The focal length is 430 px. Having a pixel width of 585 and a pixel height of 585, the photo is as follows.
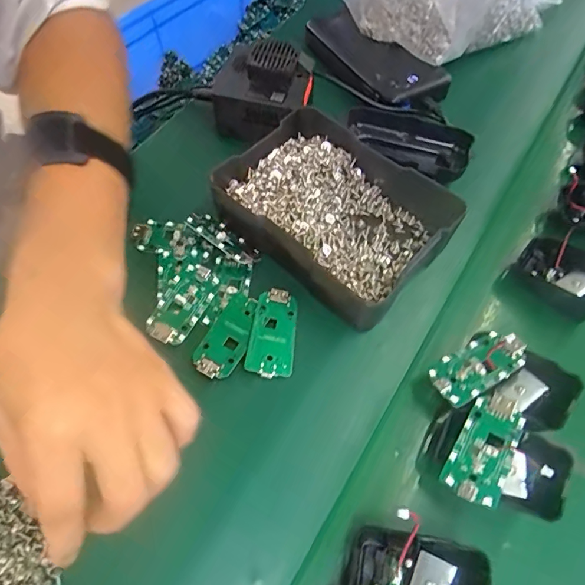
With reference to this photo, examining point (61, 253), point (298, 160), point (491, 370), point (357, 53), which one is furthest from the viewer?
point (357, 53)

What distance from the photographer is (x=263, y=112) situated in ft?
1.190

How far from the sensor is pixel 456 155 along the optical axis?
1.258ft

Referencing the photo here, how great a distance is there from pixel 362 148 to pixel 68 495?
0.969 ft

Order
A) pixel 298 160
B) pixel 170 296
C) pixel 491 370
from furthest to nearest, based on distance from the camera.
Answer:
pixel 298 160, pixel 170 296, pixel 491 370

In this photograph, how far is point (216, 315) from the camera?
1.025 feet

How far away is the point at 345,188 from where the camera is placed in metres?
0.353

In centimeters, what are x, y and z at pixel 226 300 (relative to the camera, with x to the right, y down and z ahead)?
(-4.9, 0.6, 31.7)

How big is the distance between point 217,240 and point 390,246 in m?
0.134

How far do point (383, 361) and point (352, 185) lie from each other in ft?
0.476

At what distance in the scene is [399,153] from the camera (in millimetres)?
392

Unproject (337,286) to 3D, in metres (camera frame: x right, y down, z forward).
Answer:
(0.029, -0.004, 0.281)

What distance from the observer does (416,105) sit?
1.277 feet

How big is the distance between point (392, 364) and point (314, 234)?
4.35 inches

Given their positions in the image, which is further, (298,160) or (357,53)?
(357,53)

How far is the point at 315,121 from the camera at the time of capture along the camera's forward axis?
0.351m

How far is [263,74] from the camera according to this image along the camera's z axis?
356 millimetres

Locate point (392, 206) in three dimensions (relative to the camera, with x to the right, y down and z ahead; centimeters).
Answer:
(8.3, -7.1, 35.5)

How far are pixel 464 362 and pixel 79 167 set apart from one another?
0.884ft

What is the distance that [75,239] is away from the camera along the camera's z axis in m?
0.246

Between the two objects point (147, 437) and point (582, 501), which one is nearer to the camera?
point (147, 437)

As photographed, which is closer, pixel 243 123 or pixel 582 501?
pixel 243 123

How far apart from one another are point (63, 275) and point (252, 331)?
123mm
